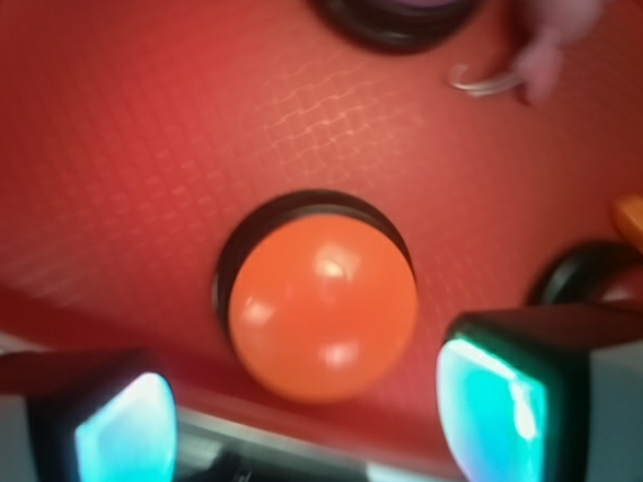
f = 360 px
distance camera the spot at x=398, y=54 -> around 15.9 centimeters
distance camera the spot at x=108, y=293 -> around 15.1 centimeters
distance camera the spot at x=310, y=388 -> around 13.7 centimeters
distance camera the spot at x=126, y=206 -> around 14.8 centimeters
